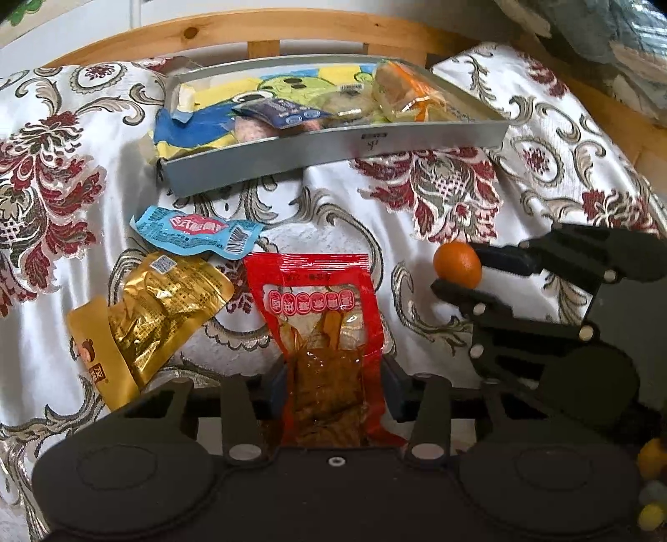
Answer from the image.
**What's the spatial distance between the point at 211,286 and the long grey tin tray @ 333,151?**
14.5 centimeters

**What's the spatial distance between the point at 511,99 and the point at 436,339?**
37.2 centimeters

**What's the spatial distance between the red snack packet @ 323,329 and the blue packet @ 195,235?**
10.4 centimeters

